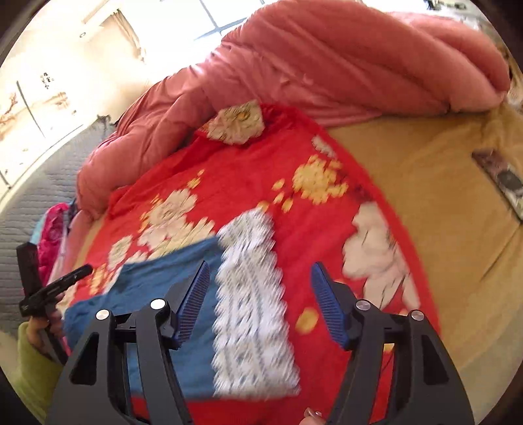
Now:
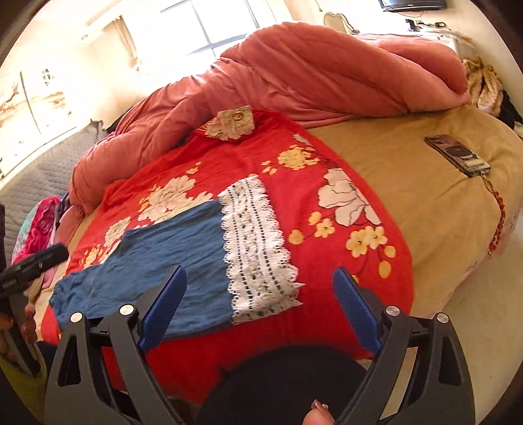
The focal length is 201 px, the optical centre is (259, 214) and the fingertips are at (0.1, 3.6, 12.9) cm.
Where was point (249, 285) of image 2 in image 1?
[233, 368]
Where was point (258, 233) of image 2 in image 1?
[255, 304]
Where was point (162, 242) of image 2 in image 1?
[158, 289]
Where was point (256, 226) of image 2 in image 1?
[253, 293]
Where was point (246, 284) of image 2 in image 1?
[230, 365]
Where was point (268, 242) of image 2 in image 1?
[264, 321]
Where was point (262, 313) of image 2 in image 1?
[248, 396]
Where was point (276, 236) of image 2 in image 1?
[275, 314]
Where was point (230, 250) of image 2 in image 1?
[221, 313]
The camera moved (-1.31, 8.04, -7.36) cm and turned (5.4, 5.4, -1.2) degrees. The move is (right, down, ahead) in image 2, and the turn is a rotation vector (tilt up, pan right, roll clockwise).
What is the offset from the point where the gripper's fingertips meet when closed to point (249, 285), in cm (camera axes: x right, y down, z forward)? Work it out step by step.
In image 1: (233, 368)
Lens distortion: too large to triangulate
Depth: about 17.3 cm
Right of the camera: about -0.9 cm
Down from the camera: about 6.4 cm
From the fingertips = (right, down, depth) - fingertips = (-0.9, 6.4, 17.3) - (0.1, 3.6, 12.9) = (-1.0, 2.8, 4.4) cm
Would the fingertips close on that exact spot? no
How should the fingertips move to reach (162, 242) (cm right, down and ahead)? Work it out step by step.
In image 1: (158, 289)
Lens distortion: too large to triangulate
Depth: about 29.5 cm
Right of the camera: about -15.6 cm
Down from the camera: about 4.5 cm
From the fingertips = (right, down, depth) - fingertips = (-15.6, 4.5, 29.5) - (0.1, 3.6, 12.9) = (-15.7, 0.9, 16.6) cm
Would the fingertips close on that exact spot? no
